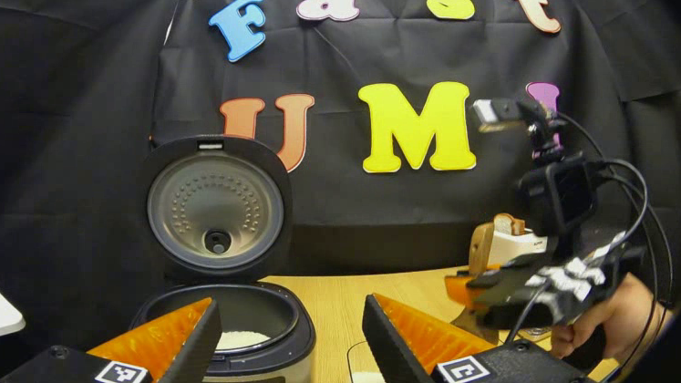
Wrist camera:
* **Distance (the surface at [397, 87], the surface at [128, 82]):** 88 centimeters
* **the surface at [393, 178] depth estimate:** 80 centimeters
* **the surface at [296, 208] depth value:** 83 centimeters
